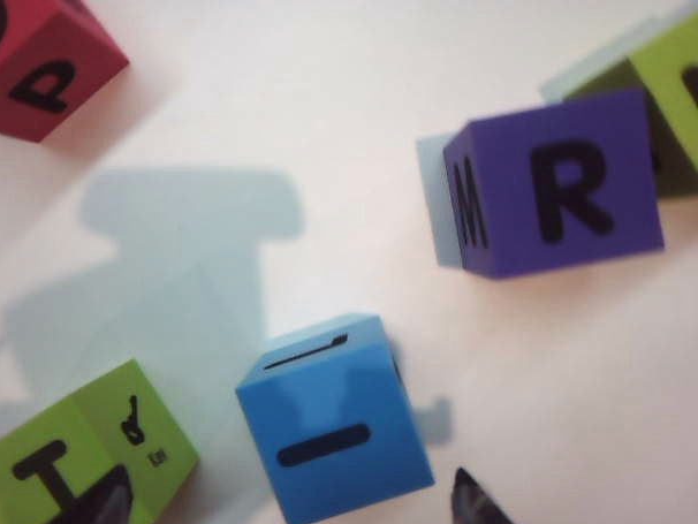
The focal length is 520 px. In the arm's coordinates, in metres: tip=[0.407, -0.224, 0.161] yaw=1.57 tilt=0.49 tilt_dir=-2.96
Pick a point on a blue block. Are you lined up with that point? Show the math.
Blue block: pixel (323, 400)
Spot straight below the gripper: (330, 392)
Offset right in the picture ~ -0.002 m
Offset up in the picture ~ -0.003 m
Picture right, in the arm's axes = (cos(yaw), sin(yaw)) = (cos(1.57), sin(1.57)) = (0.001, 1.000)
Picture up, in the arm's axes = (-sin(yaw), cos(yaw)) = (-1.000, 0.001)
Move = offset right * picture right + offset up * picture up = -0.002 * (0.001, 1.000) + (-0.003) * (-1.000, 0.001) = (0.003, -0.002) m
Goal = tip + move = (0.407, -0.224) + (0.003, -0.002) = (0.410, -0.226) m
Distance to move = sqrt(0.003**2 + (-0.002)**2) = 0.004 m
Lined up (within 0.02 m)? 0.004 < 0.02, so yes
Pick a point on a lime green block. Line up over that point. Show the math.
Lime green block: pixel (113, 420)
Spot straight below the gripper: (330, 392)
Offset right in the picture ~ -0.077 m
Offset up in the picture ~ -0.016 m
Picture right, in the arm's axes = (cos(yaw), sin(yaw)) = (cos(1.57), sin(1.57)) = (0.001, 1.000)
Picture up, in the arm's axes = (-sin(yaw), cos(yaw)) = (-1.000, 0.001)
Move = offset right * picture right + offset up * picture up = -0.077 * (0.001, 1.000) + (-0.016) * (-1.000, 0.001) = (0.016, -0.077) m
Goal = tip + move = (0.407, -0.224) + (0.016, -0.077) = (0.423, -0.301) m
Distance to move = sqrt(0.016**2 + (-0.077)**2) = 0.079 m
Lined up to begin with (within 0.02 m)? 0.079 >= 0.02, so no
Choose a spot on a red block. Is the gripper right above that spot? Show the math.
Red block: pixel (36, 57)
Spot straight below the gripper: (330, 392)
Offset right in the picture ~ -0.098 m
Offset up in the picture ~ 0.105 m
Picture right, in the arm's axes = (cos(yaw), sin(yaw)) = (cos(1.57), sin(1.57)) = (0.001, 1.000)
Picture up, in the arm's axes = (-sin(yaw), cos(yaw)) = (-1.000, 0.001)
Move = offset right * picture right + offset up * picture up = -0.098 * (0.001, 1.000) + 0.105 * (-1.000, 0.001) = (-0.105, -0.098) m
Goal = tip + move = (0.407, -0.224) + (-0.105, -0.098) = (0.302, -0.322) m
Distance to move = sqrt((-0.105)**2 + (-0.098)**2) = 0.144 m
Lined up (within 0.02 m)? 0.144 >= 0.02, so no
